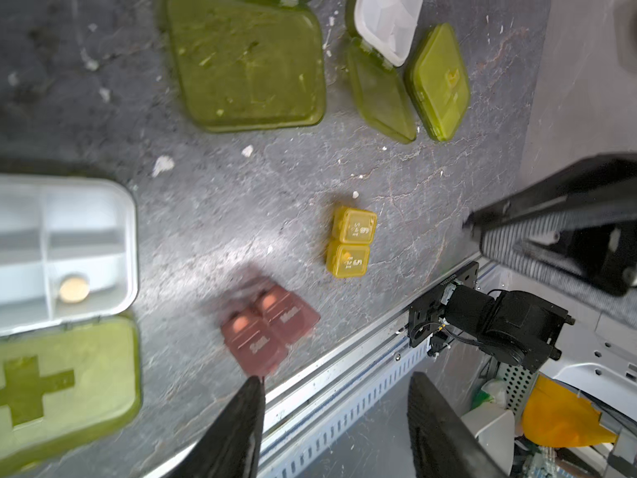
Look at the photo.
(1) Before grasping the round tablet located at (74,289), should you move the gripper right? (yes/no)
Solution: no
(2) How far ahead, along the approach direction, is the round tablet located at (74,289) from the gripper fingers? Use cm. Tell me briefly.
Solution: 4.7cm from the fingertips.
(3) vertical distance from gripper axis to the round tablet located at (74,289) (tool frame)? Use cm. Tell me briefly.
Solution: 0.5cm up.
